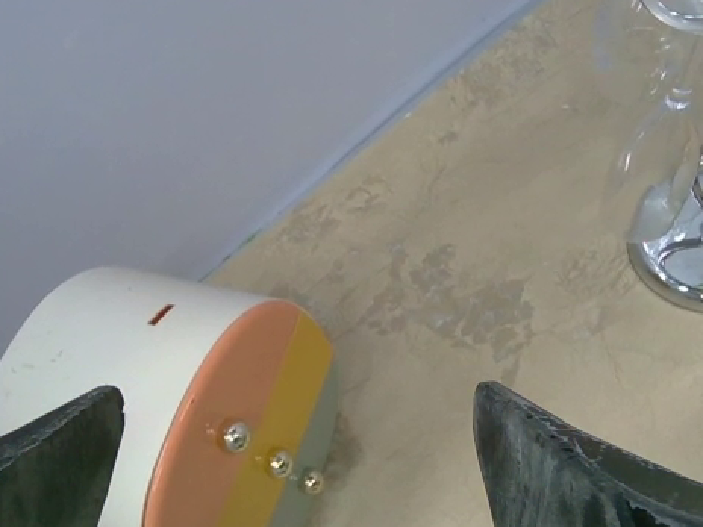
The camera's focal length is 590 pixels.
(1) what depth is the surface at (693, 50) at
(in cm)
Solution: The depth is 30.1 cm.
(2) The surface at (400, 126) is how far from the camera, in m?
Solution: 0.752 m from the camera.
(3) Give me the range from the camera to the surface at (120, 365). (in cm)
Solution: Approximately 37.5 cm.
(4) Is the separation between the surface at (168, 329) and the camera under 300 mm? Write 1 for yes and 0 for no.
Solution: 0
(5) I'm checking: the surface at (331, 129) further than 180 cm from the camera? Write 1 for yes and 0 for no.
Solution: 0
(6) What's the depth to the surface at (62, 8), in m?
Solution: 0.470 m from the camera.
